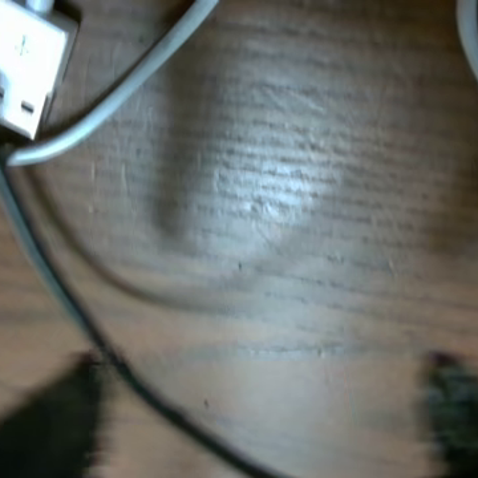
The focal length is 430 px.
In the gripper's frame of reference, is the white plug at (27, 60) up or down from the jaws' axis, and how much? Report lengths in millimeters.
68mm up.
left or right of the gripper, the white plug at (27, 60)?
Left.
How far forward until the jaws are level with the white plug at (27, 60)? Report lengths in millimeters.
20mm.
